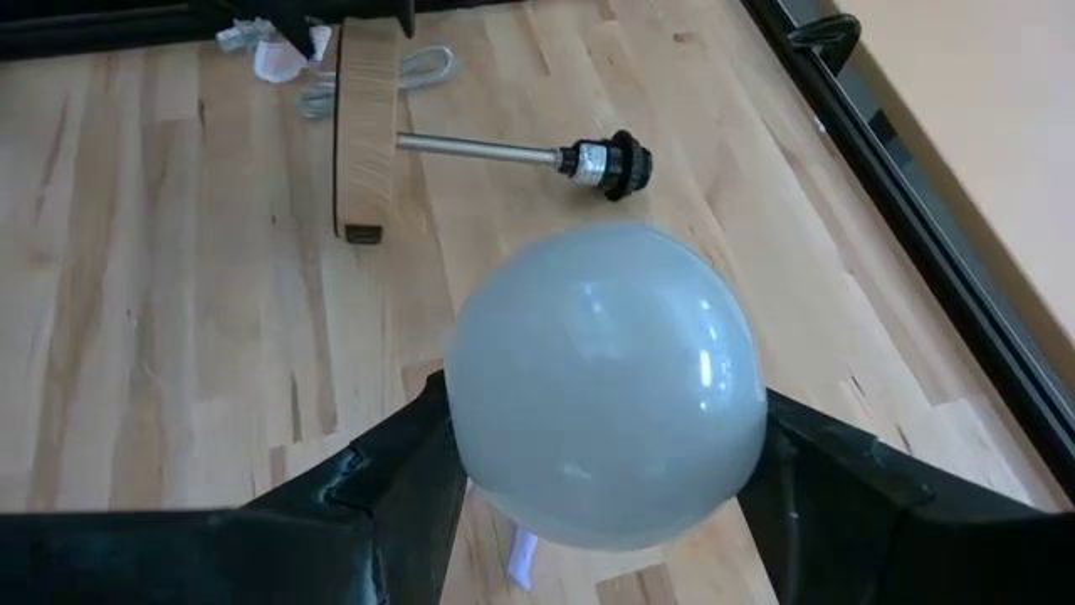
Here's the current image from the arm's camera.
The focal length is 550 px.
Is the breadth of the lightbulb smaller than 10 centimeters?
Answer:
Yes
